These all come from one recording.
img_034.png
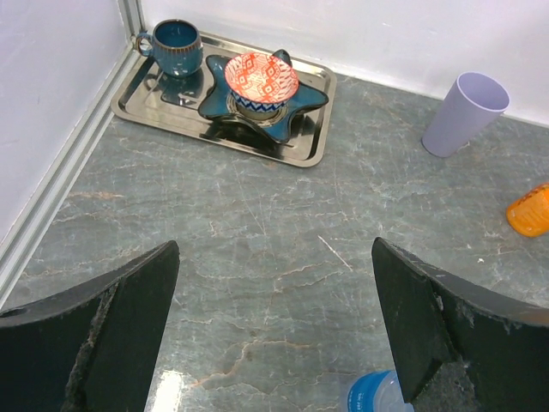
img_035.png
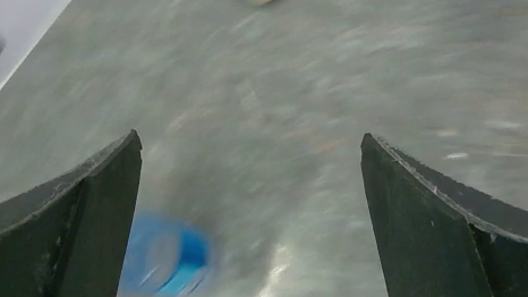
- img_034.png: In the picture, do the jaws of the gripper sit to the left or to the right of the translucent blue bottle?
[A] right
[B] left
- B
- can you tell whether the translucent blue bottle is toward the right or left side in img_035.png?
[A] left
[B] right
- A
